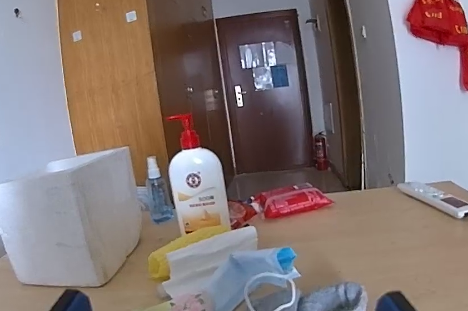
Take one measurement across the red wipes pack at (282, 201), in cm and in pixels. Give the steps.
Actual span ≈ 11.6 cm
Opposite edges: (260, 206), (323, 193)
Span in the image = sqrt((323 - 260)^2 + (206 - 193)^2) = 64 px
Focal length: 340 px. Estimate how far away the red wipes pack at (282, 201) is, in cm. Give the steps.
Distance from the camera = focal length * actual span / span in the image = 340 * 11.6 / 64 = 61.6 cm
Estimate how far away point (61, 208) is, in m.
0.387
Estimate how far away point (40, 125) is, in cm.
155.3
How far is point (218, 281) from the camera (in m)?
0.349
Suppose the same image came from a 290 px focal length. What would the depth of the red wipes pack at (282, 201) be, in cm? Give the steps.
Distance from the camera = focal length * actual span / span in the image = 290 * 11.6 / 64 = 52.6 cm
